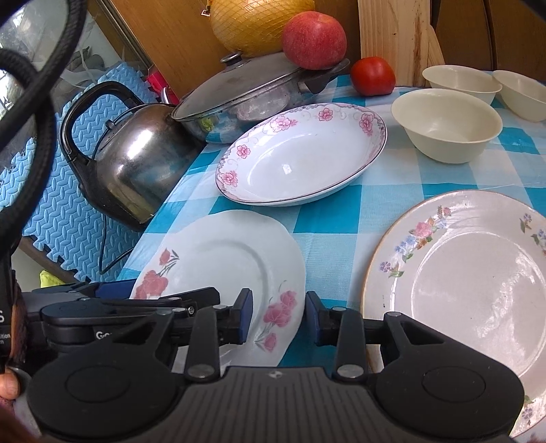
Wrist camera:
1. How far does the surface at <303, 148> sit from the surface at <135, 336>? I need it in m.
Looks like 0.274 metres.
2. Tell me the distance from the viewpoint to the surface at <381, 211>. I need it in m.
Approximately 0.201 metres.
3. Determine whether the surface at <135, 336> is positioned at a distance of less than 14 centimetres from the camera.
yes
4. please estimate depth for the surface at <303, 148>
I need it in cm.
Looks like 29.4 centimetres.
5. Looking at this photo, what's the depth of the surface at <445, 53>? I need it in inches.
The camera is 11.8 inches from the surface at <445, 53>.
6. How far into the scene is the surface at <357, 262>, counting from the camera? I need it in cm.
Roughly 18.1 centimetres.
